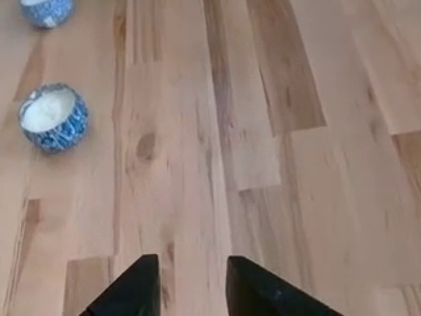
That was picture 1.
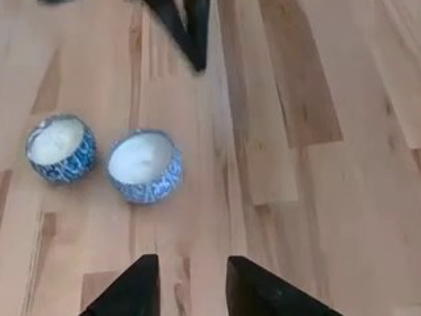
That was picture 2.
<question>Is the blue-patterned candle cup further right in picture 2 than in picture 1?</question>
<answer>Yes</answer>
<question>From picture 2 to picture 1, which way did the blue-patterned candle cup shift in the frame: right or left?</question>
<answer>Left</answer>
